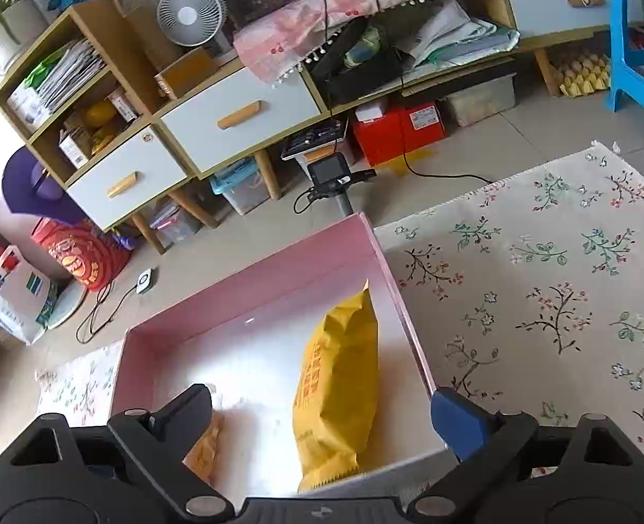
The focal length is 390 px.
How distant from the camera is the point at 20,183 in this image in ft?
3.195

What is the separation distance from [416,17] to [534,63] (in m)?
0.377

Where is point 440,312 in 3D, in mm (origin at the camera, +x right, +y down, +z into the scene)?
(83, 34, 265)

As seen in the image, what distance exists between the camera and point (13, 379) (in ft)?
4.233

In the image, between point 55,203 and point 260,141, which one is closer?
point 260,141

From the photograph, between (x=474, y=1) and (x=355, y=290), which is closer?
(x=355, y=290)

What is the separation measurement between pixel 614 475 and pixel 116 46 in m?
1.116

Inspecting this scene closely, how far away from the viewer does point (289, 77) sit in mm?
855

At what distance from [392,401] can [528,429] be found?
162 millimetres

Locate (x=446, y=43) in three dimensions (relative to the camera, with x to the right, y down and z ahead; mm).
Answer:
(295, -532, 804)

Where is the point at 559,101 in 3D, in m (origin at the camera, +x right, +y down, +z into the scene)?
(0.664, -0.468, 0.892)

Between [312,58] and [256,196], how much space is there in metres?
0.447

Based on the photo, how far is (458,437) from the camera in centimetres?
10.5

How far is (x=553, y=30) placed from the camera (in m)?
0.742

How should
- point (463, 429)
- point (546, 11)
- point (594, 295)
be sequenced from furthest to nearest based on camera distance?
point (546, 11)
point (594, 295)
point (463, 429)

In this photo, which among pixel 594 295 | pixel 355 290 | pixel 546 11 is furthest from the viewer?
pixel 546 11

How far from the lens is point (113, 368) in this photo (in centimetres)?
39.6

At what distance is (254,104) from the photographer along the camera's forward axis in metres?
0.889

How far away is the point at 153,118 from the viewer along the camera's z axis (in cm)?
88.8

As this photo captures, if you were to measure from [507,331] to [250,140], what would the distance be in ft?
2.845

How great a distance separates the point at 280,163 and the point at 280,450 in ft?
3.137

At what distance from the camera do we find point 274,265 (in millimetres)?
321

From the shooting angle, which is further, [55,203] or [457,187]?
[55,203]
